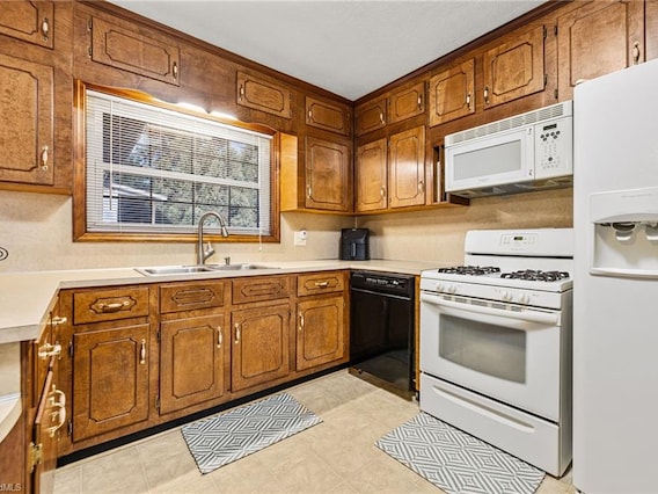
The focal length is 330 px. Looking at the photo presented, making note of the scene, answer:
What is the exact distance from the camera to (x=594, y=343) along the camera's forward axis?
1.33 m

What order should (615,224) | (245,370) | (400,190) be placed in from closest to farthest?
(615,224), (245,370), (400,190)

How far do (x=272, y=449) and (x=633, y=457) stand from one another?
5.21ft

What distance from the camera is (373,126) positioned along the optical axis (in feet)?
9.98

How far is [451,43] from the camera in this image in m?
2.30

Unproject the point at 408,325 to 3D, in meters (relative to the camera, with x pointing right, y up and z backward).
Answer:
(0.54, -0.52, -2.23)

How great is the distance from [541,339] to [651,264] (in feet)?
1.78

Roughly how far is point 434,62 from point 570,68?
969 millimetres

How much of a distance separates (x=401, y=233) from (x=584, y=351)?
1.92m

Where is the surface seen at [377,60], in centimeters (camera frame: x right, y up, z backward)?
(37, 141, -252)

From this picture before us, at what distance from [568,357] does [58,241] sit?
2.81 metres

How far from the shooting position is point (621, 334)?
1.26 metres

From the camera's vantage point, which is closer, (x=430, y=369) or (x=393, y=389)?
(x=430, y=369)

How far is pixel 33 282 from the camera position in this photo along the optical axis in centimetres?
160

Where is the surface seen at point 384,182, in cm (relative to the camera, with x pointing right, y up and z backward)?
(49, 57, -293)

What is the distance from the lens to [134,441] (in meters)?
1.86

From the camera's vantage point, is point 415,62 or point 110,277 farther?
point 415,62

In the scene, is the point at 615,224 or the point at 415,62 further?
the point at 415,62

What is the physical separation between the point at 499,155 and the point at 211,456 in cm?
235

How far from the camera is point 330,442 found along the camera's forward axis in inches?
72.5

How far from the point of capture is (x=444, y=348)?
200 centimetres

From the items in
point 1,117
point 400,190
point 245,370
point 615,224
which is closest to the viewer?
point 615,224

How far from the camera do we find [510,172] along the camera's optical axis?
6.56ft
